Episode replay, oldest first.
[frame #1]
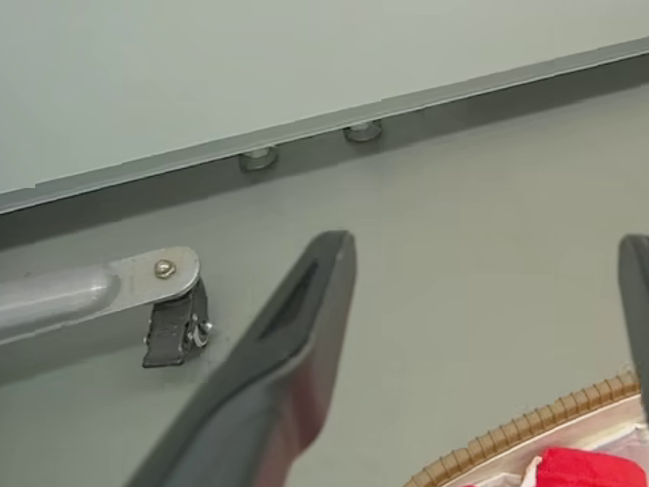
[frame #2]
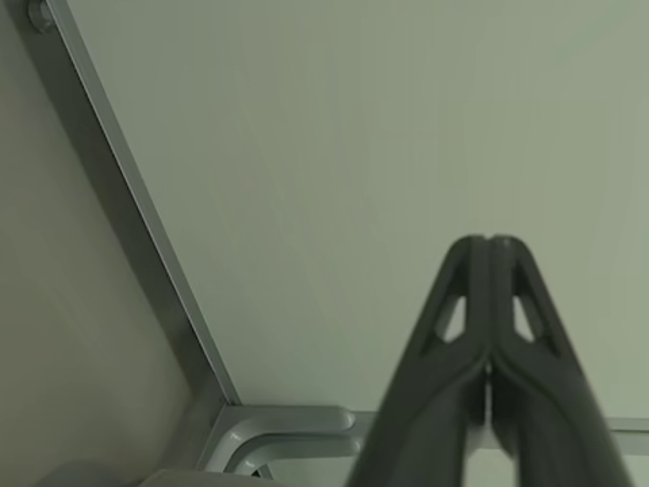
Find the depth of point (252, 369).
Close to 0.897 meters.
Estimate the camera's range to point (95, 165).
Depth: 0.810 meters.
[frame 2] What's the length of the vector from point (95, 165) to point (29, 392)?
I'd say 0.254 meters.
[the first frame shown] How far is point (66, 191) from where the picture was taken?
About 0.598 meters from the camera.
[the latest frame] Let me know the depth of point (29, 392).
That's 0.718 meters.
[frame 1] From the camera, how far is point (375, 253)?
Somewhere near 0.575 meters.
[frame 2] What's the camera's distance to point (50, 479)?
Somewhere near 0.747 meters.
